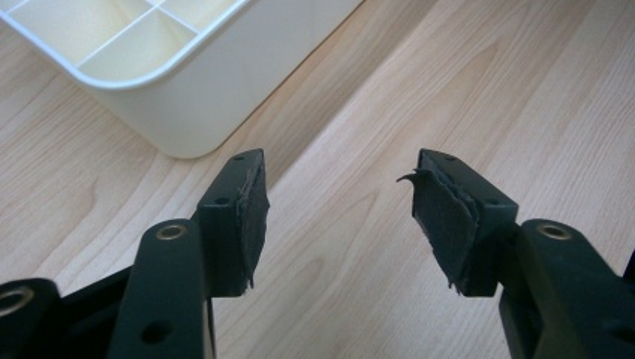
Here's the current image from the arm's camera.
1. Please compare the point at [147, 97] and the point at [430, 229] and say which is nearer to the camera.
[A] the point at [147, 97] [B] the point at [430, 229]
B
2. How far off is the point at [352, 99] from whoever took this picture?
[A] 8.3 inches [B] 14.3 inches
A
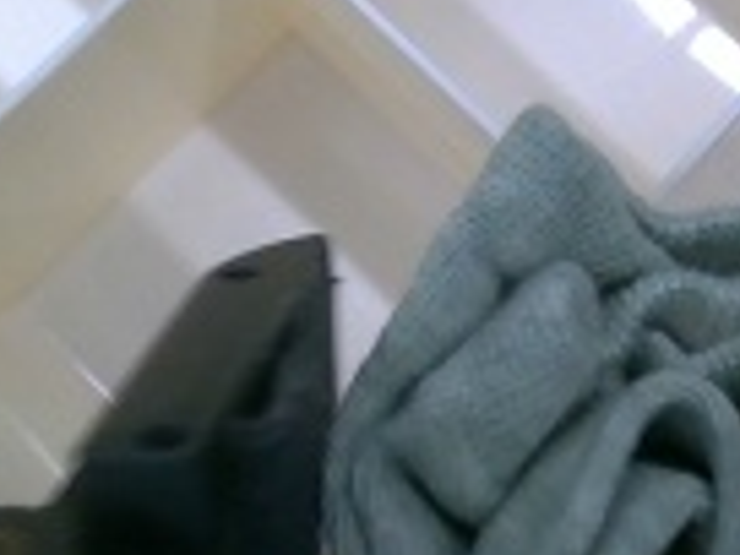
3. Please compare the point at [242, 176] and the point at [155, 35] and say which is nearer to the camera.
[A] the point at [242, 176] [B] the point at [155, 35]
B
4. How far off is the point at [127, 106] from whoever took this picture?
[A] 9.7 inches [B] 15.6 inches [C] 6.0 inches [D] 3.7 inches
C
